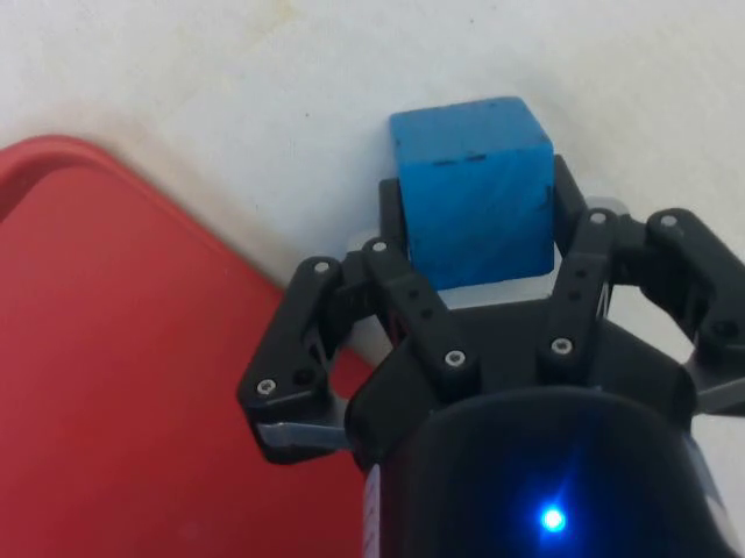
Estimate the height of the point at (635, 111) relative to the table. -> Its height is 0.0 centimetres.
